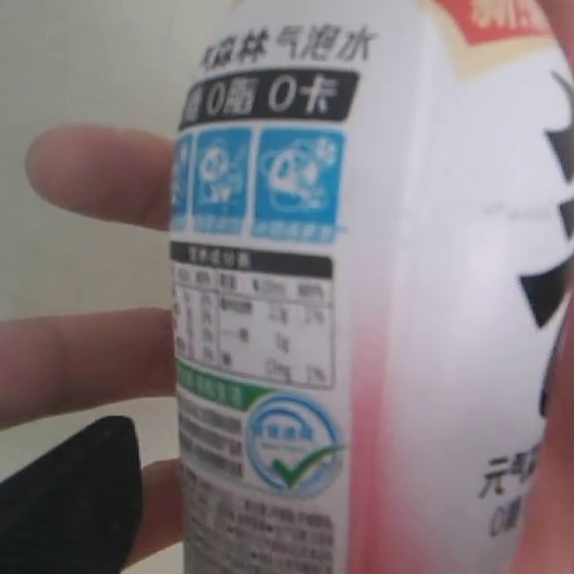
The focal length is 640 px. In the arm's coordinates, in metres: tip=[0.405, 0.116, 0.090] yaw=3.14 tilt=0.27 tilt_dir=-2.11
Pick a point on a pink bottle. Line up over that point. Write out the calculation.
Pink bottle: pixel (386, 325)
Where the gripper would land: (377, 465)
Error right in the image ≈ -0.007 m
Error up in the image ≈ 0.035 m
Image right, in the arm's axes = (cos(yaw), sin(yaw)) = (cos(3.14), sin(3.14)) = (-1.000, 0.002)
Image up, in the arm's axes = (-sin(yaw), cos(yaw)) = (-0.002, -1.000)
Move = error right · image right + error up · image up = -0.007 · (-1.000, 0.002) + 0.035 · (-0.002, -1.000) = (0.007, -0.035) m
New position = tip + move = (0.405, 0.116) + (0.007, -0.035) = (0.412, 0.081) m
Distance to move = √(0.007² + (-0.035)²) = 0.036 m
Already lined up (within 0.02 m)? 0.036 ≥ 0.02, so no
